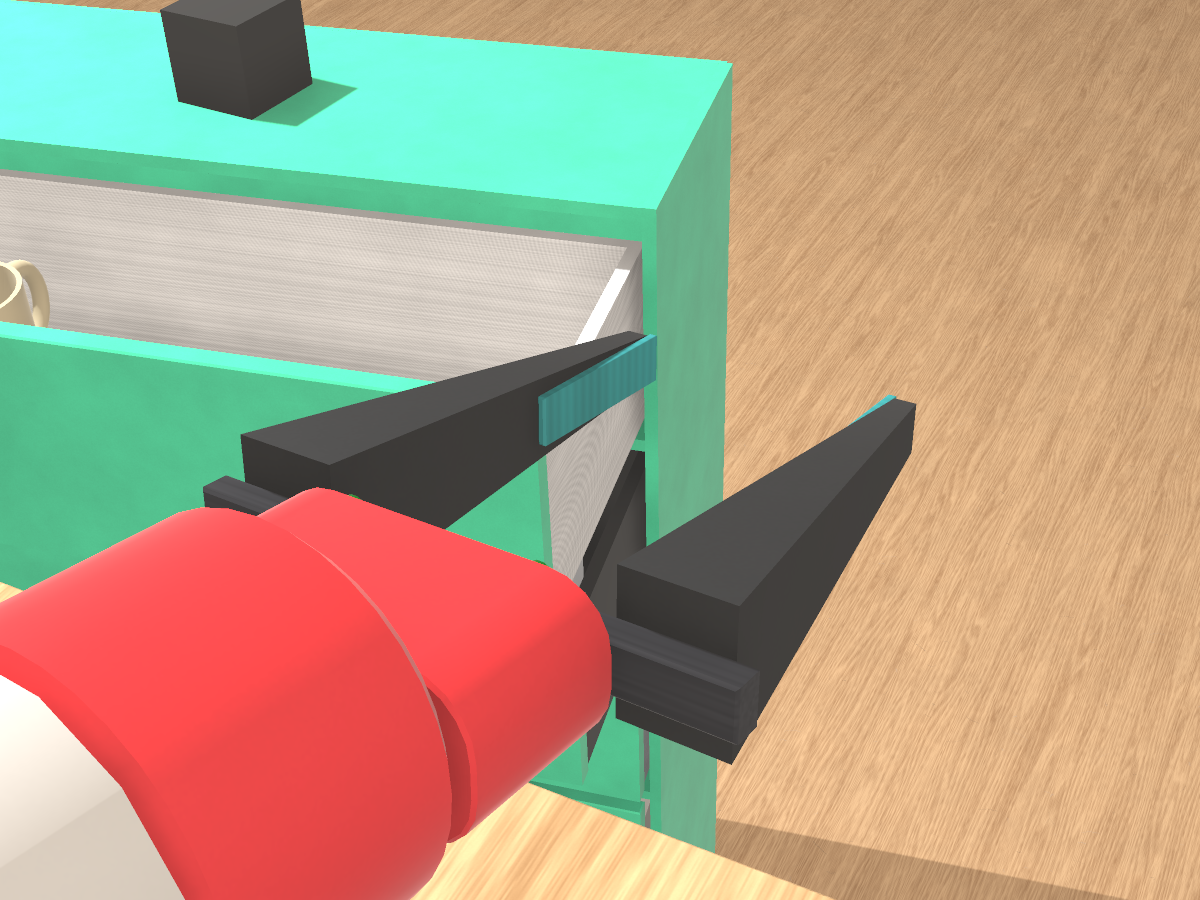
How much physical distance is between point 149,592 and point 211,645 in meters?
0.01

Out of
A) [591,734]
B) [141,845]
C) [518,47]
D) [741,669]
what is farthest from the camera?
[518,47]

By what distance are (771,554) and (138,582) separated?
8.7 centimetres

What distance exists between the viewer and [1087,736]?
59.79 inches

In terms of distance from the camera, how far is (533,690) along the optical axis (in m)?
0.20

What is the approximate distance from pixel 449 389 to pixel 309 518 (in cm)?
5.7

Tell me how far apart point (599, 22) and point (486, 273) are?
7.184 ft

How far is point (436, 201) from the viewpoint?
1.08 m

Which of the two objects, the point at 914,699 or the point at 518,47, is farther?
the point at 914,699

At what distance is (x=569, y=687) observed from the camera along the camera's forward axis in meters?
0.21

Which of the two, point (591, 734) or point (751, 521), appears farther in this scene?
point (591, 734)

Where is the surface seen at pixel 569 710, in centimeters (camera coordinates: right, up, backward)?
(-0.4, -3.4, -20.9)

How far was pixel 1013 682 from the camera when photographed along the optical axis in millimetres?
1578

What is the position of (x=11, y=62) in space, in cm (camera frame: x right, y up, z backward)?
(-36.6, 24.1, -99.5)

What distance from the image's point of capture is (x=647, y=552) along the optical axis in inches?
8.71

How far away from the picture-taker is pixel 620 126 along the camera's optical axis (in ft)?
2.94

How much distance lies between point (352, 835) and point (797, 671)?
1450 millimetres

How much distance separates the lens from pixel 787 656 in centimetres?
23.5

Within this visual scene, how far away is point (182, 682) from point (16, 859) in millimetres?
26

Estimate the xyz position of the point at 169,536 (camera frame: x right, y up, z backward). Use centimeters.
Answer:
(-5.1, -1.0, -19.1)

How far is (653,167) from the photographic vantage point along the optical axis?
85.6 centimetres

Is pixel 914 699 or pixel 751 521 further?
pixel 914 699

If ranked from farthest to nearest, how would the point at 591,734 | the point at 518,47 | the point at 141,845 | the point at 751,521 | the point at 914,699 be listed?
the point at 914,699 > the point at 518,47 > the point at 591,734 > the point at 751,521 > the point at 141,845
